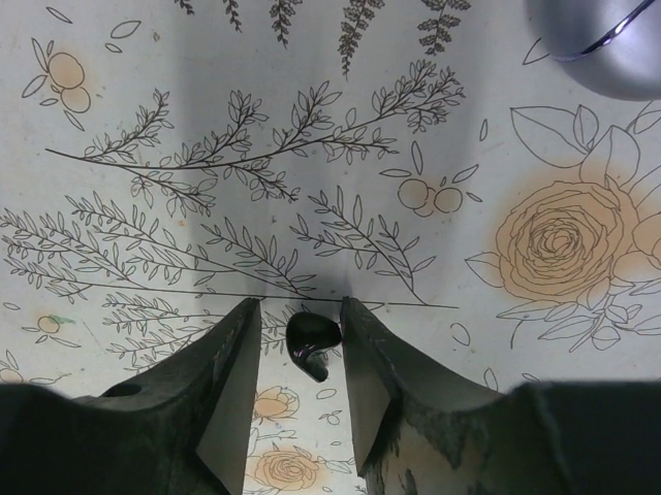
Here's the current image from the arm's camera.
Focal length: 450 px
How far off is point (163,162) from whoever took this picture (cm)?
13.2
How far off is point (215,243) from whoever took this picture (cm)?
14.3
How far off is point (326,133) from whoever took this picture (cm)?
12.7
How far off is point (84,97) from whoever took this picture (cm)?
12.4
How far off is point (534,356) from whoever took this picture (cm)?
15.9
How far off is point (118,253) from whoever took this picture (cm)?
14.6
